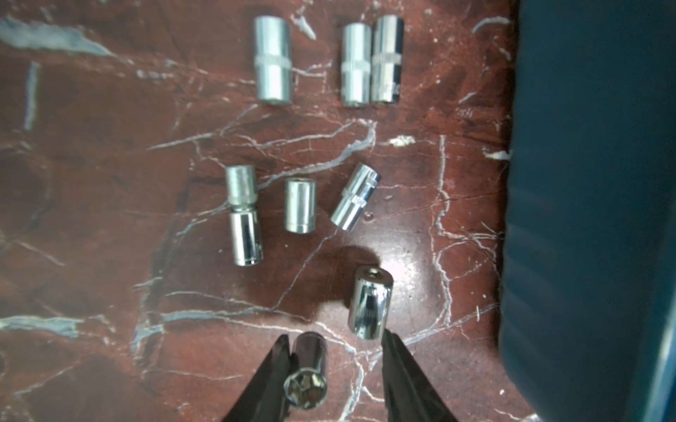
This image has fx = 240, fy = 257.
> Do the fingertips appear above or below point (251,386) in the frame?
Above
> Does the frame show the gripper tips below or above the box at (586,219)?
Below
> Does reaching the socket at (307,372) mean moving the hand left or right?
Left
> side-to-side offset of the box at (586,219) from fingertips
Right: 76 millimetres
